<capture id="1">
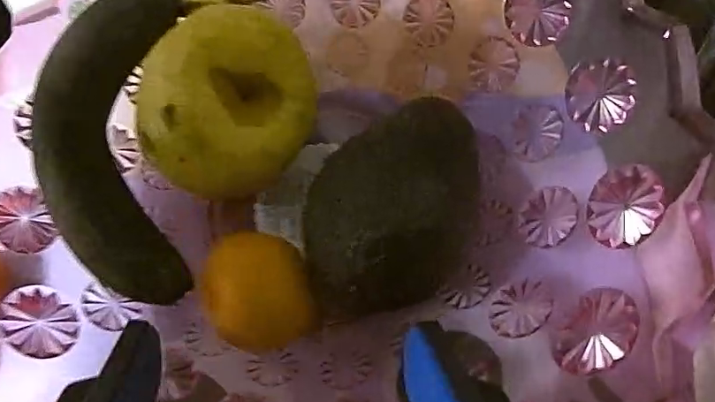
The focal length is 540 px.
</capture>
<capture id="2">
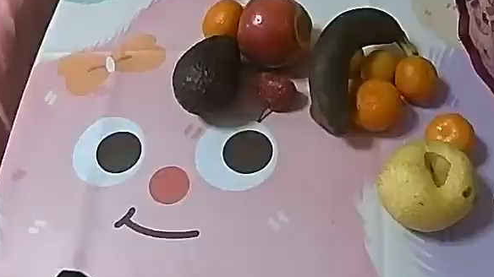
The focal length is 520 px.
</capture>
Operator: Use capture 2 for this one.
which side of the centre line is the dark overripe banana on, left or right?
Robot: right
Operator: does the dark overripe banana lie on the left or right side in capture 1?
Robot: left
